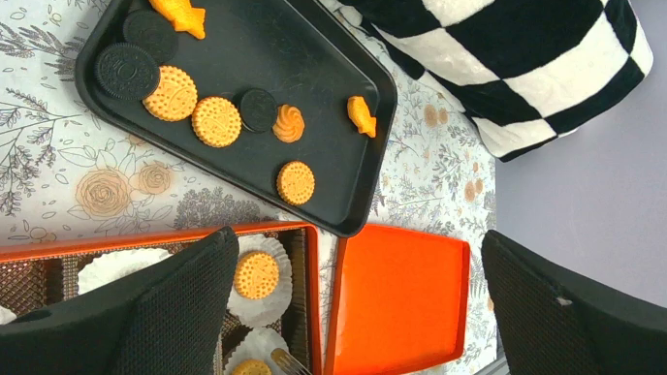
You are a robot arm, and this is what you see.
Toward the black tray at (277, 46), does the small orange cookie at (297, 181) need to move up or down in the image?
up
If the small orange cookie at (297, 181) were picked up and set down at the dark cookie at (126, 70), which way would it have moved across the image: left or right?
left
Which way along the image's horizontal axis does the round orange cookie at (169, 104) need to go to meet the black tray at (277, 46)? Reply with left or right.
right
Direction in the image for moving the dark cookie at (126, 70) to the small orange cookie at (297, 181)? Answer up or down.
down
